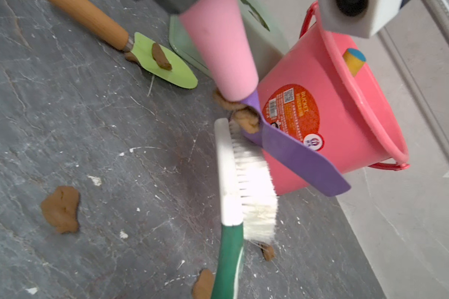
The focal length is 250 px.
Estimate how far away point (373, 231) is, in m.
0.599
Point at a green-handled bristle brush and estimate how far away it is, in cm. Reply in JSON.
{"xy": [248, 197], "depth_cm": 11.9}
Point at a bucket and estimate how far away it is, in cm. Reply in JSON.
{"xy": [330, 107], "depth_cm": 27.1}
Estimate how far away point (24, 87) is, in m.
0.211
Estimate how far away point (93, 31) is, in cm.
26.7
